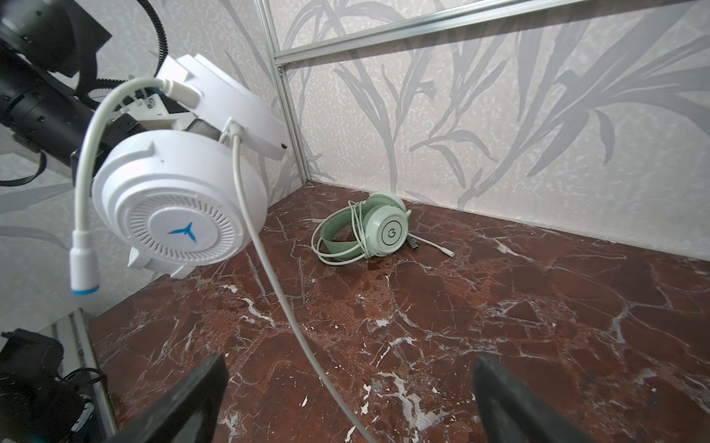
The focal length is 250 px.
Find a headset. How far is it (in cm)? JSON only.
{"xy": [378, 217], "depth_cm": 50.2}
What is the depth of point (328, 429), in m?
0.315
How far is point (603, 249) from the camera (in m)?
0.462
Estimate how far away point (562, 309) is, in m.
0.385
